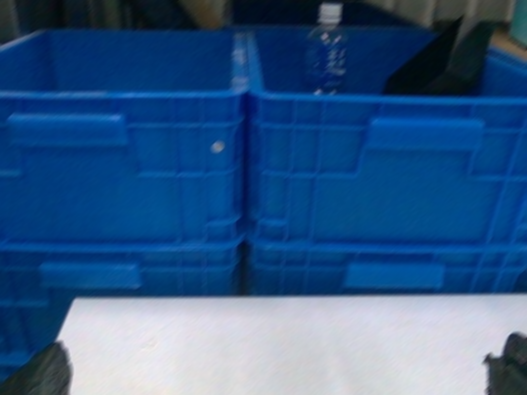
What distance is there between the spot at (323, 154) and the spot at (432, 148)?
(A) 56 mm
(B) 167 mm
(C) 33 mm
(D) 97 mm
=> (D)
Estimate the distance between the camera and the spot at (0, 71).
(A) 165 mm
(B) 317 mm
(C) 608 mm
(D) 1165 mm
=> (C)
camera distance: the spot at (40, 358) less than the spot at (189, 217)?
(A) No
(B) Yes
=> (B)
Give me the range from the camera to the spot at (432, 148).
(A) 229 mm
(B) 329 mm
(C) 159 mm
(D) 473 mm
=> (D)
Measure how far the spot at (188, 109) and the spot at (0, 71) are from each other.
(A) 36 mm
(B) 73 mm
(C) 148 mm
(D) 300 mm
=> (D)
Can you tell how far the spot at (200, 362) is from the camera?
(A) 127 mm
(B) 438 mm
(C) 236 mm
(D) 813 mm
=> (B)
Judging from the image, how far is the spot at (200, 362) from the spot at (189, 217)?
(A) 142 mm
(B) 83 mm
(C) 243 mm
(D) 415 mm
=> (A)
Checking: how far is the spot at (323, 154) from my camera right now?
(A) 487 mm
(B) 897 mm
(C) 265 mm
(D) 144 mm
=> (A)
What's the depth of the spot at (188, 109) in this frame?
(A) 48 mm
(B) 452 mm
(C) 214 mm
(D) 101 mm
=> (B)
